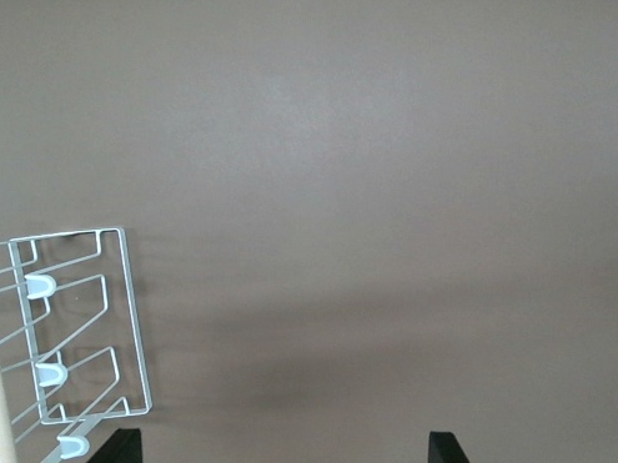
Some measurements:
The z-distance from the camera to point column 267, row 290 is 573mm.
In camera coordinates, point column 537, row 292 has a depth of 569mm.
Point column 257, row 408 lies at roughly 585mm from the camera.
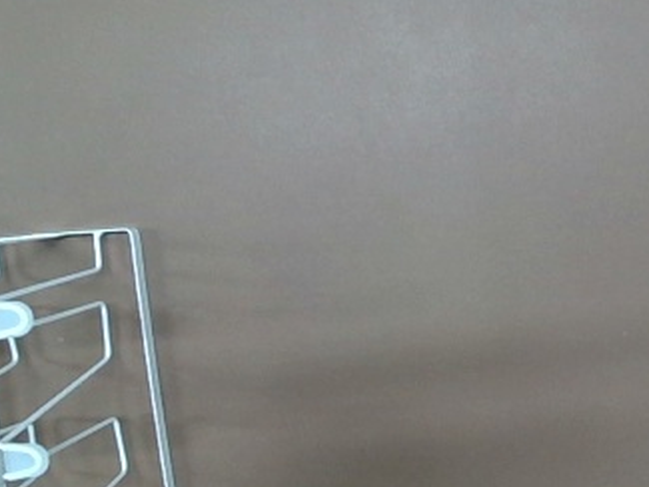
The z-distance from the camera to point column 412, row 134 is 556mm.
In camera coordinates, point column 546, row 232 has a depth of 549mm.
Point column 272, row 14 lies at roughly 563mm from the camera.
